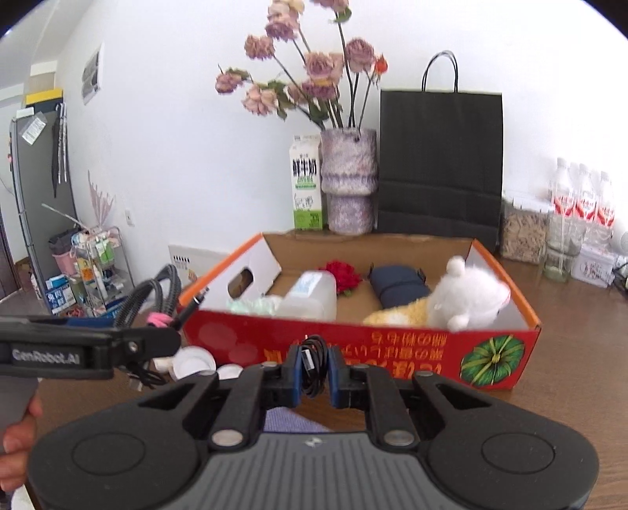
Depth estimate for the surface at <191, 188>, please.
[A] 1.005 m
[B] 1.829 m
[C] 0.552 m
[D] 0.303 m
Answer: [A]
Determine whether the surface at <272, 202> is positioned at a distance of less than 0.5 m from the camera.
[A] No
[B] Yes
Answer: [A]
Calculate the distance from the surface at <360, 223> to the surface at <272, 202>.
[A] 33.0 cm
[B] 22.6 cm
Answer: [A]
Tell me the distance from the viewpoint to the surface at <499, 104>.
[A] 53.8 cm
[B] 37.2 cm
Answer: [B]
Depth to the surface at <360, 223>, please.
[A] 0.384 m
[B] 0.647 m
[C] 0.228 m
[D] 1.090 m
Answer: [B]
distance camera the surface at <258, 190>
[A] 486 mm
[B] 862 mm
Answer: [B]
